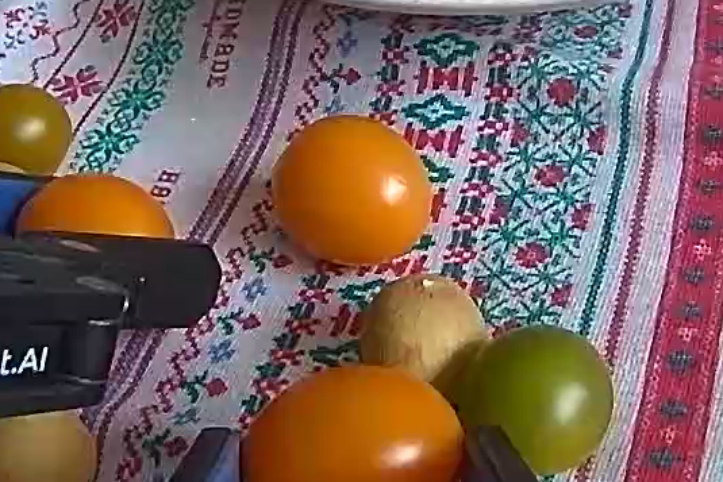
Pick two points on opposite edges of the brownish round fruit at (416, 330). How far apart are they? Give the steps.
True size: about 2.0 cm
Edges: (381, 291), (447, 364)
Size in pixels = sqrt((447 - 381)^2 + (364 - 291)^2) = 98 px
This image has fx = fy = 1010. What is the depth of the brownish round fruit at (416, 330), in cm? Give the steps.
Distance = focal length * true size / size in pixels = 1010 * 2.0 / 98 = 20.6 cm
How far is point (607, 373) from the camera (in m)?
0.18
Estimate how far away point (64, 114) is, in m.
0.27
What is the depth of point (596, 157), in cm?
23.2
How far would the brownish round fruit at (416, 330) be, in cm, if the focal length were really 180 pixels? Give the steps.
Distance = focal length * true size / size in pixels = 180 * 2.0 / 98 = 3.7 cm
